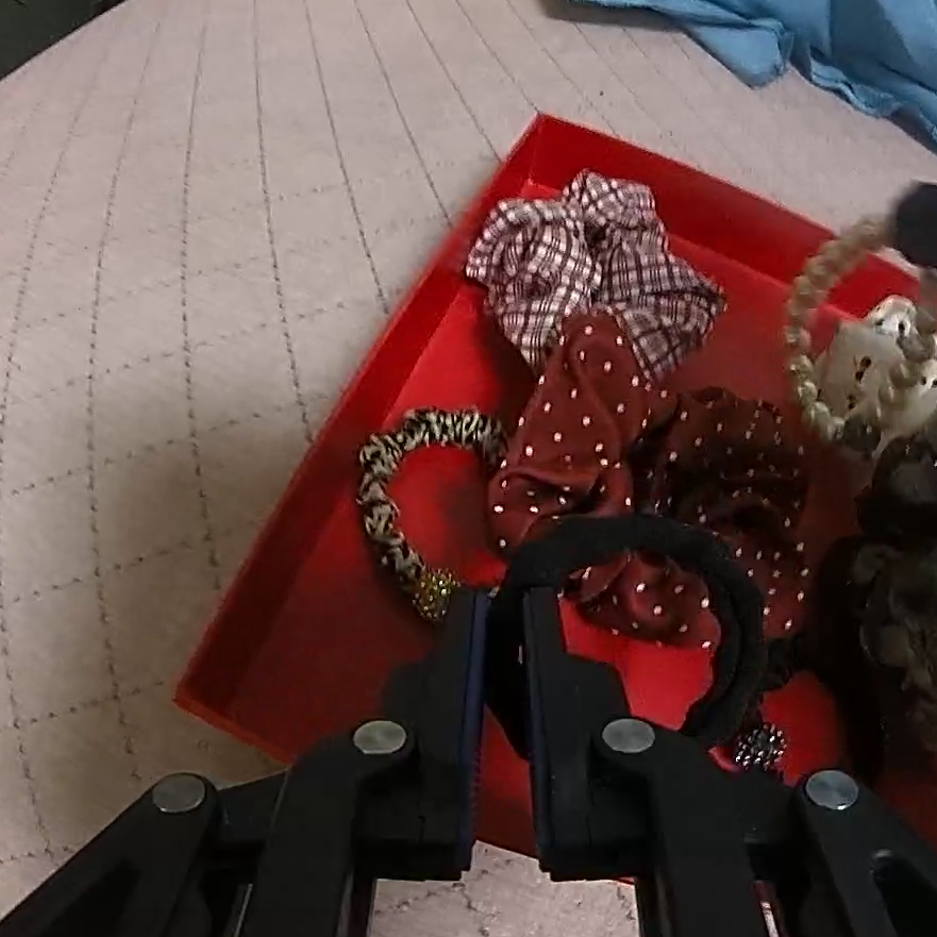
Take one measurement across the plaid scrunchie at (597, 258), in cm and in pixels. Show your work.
True span ≈ 7.0 cm
Edges: (530, 199), (657, 375)
Span in pixels = √((657 − 530)² + (375 − 199)²) = 217 px
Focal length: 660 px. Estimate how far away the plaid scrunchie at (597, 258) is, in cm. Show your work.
Distance from the camera = focal length × true span ÷ span in pixels = 660 × 7.0 ÷ 217 = 21.3 cm
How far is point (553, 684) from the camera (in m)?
0.091
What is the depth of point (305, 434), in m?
0.186
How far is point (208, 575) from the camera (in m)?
0.158
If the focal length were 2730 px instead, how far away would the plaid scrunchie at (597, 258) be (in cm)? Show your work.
Distance from the camera = focal length × true span ÷ span in pixels = 2730 × 7.0 ÷ 217 = 88.1 cm
